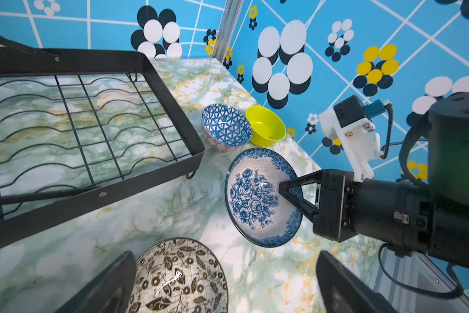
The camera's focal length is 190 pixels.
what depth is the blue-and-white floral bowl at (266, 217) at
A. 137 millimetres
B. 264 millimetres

B

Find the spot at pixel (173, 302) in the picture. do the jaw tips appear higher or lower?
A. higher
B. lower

A

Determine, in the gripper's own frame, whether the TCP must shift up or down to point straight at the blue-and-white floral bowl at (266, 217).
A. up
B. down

B

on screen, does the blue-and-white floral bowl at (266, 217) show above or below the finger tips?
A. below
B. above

B

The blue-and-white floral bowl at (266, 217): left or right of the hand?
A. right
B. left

A

